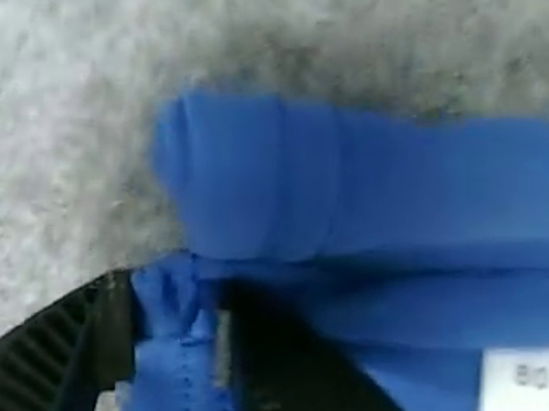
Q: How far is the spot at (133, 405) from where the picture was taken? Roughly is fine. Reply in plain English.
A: The image puts the spot at (133, 405) at a depth of 12 cm.
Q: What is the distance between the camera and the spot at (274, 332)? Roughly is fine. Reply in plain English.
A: From the viewpoint of this photo, the spot at (274, 332) is 11 cm away.
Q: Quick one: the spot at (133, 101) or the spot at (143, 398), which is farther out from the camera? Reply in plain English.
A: Looking at the spot at (143, 398) and the spot at (133, 101), the one further back is the spot at (143, 398).
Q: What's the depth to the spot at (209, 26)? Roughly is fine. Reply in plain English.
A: The distance from the camera to the spot at (209, 26) comes out to 10 cm.
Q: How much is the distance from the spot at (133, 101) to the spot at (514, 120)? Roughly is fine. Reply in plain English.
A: The vector from the spot at (133, 101) to the spot at (514, 120) has a length of 5 cm.
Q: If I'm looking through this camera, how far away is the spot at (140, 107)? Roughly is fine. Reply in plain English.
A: The camera sees the spot at (140, 107) at a depth of 10 cm.
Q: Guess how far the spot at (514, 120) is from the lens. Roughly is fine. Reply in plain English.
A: From the lens, the spot at (514, 120) is about 11 cm away.
